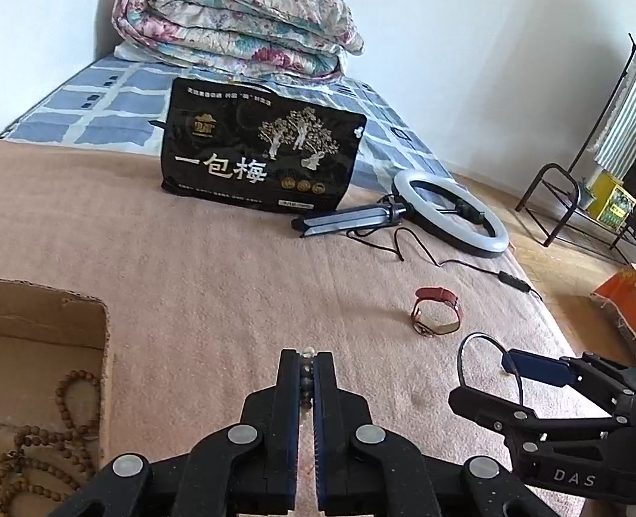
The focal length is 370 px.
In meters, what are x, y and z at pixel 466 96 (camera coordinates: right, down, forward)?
(0.760, -0.823, 1.637)

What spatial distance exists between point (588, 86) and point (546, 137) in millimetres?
481

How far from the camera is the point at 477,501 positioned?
0.06 metres

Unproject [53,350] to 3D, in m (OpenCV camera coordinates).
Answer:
(-0.208, 0.072, 0.230)

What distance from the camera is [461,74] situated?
155.0 centimetres

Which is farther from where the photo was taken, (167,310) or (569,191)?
(569,191)

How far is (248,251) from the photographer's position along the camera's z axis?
1.340ft

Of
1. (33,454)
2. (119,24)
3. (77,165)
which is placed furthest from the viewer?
(119,24)

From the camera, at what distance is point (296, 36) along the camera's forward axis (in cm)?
92.5

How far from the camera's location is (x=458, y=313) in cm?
38.3

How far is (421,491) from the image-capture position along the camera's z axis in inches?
2.31

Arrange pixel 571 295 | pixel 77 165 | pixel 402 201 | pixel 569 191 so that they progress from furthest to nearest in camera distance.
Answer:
1. pixel 569 191
2. pixel 571 295
3. pixel 402 201
4. pixel 77 165

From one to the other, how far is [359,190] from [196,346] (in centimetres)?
40.6

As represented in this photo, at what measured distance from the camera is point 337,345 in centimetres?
35.0

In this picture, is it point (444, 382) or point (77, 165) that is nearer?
point (444, 382)

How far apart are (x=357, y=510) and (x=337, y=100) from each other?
1.16 metres

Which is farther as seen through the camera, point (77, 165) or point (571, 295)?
point (571, 295)

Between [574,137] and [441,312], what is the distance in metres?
2.24

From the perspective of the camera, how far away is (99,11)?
0.71 m

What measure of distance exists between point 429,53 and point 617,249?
248.6 centimetres

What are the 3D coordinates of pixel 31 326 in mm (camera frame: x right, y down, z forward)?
(-222, 51, 218)

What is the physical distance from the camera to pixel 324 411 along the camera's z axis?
0.09 meters

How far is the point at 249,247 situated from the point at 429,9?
1532 mm
